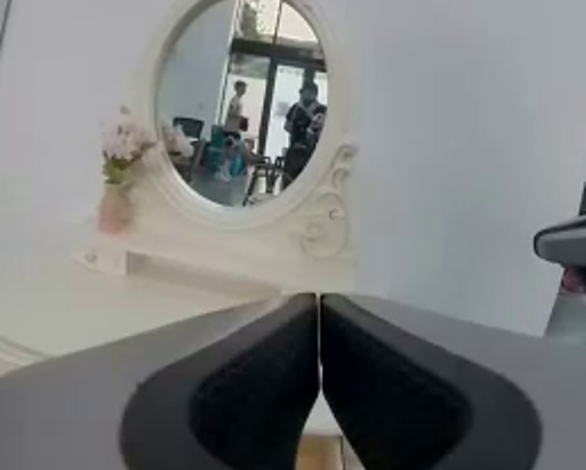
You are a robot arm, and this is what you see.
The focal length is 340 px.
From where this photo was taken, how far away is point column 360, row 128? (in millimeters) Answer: about 820 millimeters
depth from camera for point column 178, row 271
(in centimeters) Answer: about 86.3 centimeters
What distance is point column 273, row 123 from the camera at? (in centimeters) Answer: about 84.8 centimeters
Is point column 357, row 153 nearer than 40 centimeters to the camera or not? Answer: no
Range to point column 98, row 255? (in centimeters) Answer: about 82.5 centimeters
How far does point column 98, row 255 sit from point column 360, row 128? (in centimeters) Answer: about 72.7 centimeters
